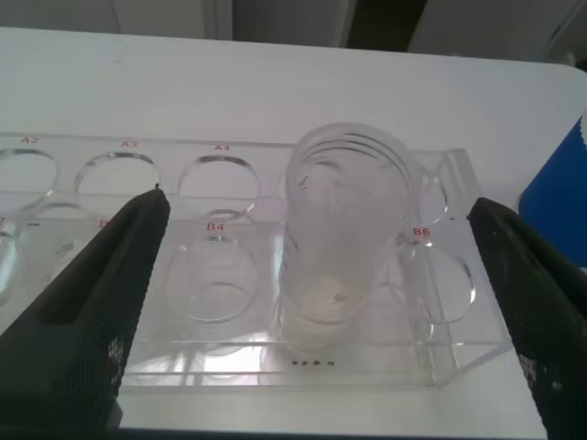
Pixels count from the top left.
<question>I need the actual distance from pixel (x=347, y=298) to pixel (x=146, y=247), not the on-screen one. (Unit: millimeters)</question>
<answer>Roughly 69 mm in a straight line.</answer>
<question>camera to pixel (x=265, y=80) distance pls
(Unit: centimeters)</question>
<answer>About 28.2 cm from the camera.</answer>
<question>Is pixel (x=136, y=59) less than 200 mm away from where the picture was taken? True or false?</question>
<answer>false</answer>
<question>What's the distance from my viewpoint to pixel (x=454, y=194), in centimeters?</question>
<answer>Pixel (x=454, y=194) sits about 16.2 cm away.</answer>
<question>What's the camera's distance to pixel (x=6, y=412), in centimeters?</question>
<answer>Roughly 6.0 cm.</answer>
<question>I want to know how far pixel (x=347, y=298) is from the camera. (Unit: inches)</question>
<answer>Approximately 5.4 in.</answer>
